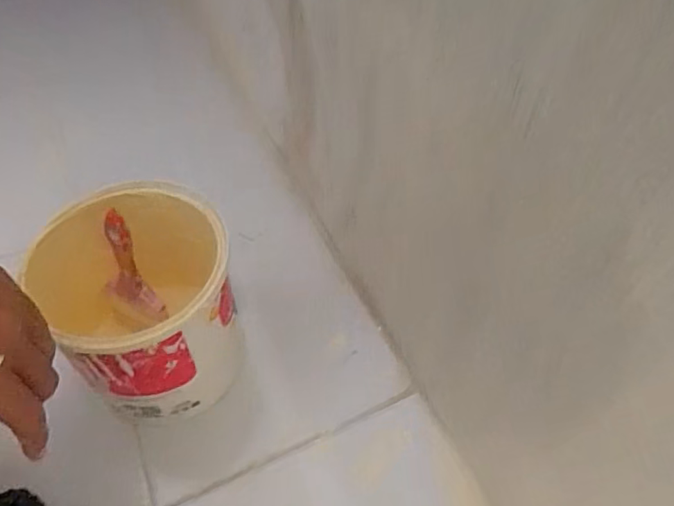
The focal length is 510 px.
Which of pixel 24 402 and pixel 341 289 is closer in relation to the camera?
pixel 24 402

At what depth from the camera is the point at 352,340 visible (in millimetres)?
622

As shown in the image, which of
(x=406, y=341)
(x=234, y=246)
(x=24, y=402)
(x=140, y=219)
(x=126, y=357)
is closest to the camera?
(x=24, y=402)

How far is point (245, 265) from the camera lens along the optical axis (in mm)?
665

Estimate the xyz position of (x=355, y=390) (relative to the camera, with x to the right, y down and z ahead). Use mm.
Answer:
(22, 156, 581)

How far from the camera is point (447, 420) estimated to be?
55.4 centimetres

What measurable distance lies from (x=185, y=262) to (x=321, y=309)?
176 mm

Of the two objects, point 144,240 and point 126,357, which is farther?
point 144,240

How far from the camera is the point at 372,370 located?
1.956 ft

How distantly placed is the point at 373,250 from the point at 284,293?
13.0 centimetres

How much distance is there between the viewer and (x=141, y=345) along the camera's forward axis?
1.392 feet

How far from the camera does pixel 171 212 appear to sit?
1.727 feet

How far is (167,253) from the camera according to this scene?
0.58m

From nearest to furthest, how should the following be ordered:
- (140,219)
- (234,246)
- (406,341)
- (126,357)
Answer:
(126,357) < (140,219) < (406,341) < (234,246)

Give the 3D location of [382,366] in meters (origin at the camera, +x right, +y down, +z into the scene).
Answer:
(0.054, 0.133, 0.599)

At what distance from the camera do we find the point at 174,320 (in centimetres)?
42.1

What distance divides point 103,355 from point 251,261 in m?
0.26

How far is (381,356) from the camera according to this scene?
60.6cm

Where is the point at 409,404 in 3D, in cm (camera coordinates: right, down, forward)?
(8.0, 16.8, 56.5)

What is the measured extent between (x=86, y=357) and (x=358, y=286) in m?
0.31

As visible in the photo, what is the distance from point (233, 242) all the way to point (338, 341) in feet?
0.63

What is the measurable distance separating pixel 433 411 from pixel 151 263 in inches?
14.23

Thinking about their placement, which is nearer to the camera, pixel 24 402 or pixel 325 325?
pixel 24 402
